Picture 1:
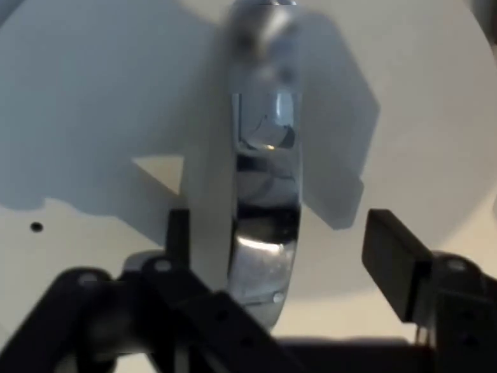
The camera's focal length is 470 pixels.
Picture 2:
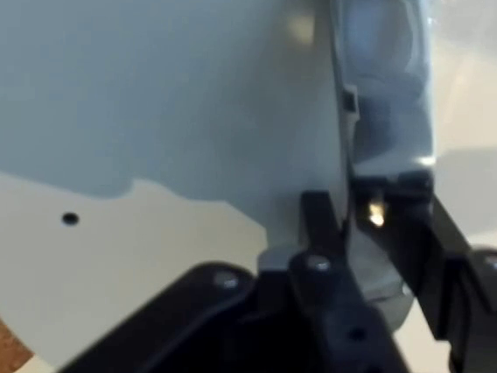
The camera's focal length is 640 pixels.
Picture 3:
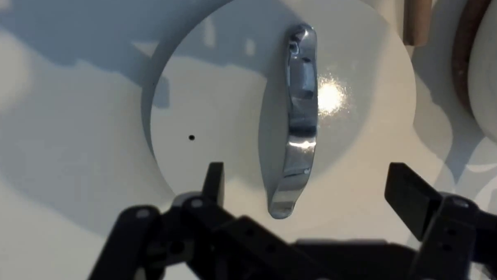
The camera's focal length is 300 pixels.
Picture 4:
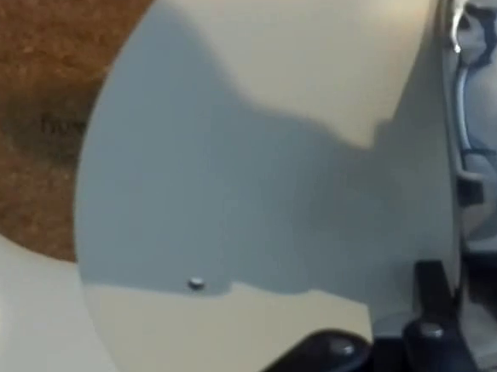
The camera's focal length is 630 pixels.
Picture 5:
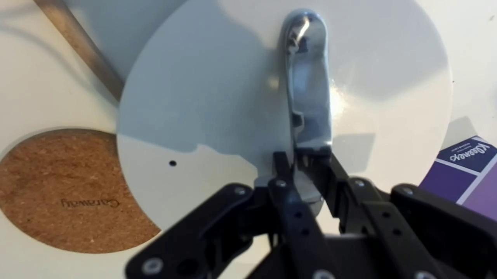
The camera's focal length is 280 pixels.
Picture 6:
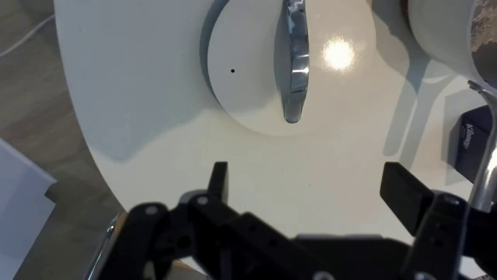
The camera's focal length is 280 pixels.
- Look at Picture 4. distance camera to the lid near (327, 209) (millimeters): 161
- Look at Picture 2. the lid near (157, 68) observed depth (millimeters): 151
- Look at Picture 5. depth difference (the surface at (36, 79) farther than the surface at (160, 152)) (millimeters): 92
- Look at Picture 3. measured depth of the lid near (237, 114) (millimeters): 218
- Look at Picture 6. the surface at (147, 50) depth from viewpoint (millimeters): 325
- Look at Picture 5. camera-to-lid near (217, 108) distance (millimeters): 155
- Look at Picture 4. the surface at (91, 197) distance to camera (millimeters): 162
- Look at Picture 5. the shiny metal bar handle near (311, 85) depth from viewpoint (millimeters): 142
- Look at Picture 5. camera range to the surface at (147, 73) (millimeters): 143
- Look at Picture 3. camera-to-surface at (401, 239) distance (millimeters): 325
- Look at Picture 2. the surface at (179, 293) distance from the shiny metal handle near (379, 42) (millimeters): 70
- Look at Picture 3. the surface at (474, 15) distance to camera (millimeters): 211
